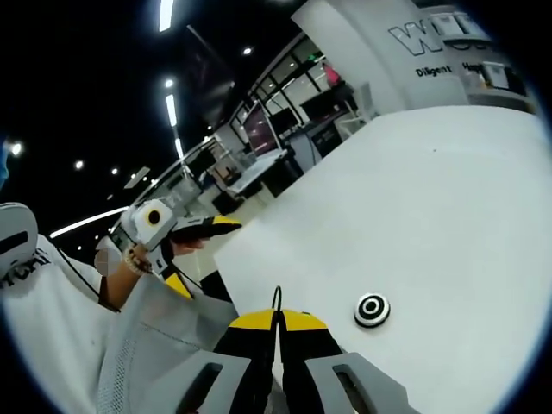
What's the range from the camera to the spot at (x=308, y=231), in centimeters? 38.9 cm
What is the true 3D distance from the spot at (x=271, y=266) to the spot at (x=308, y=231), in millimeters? 108 mm
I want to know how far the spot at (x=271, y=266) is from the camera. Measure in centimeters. 36.5 cm
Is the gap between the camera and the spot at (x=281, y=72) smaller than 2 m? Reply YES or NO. NO
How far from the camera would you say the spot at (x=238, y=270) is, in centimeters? 42.0 cm
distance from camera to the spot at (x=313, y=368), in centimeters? 4.6 cm
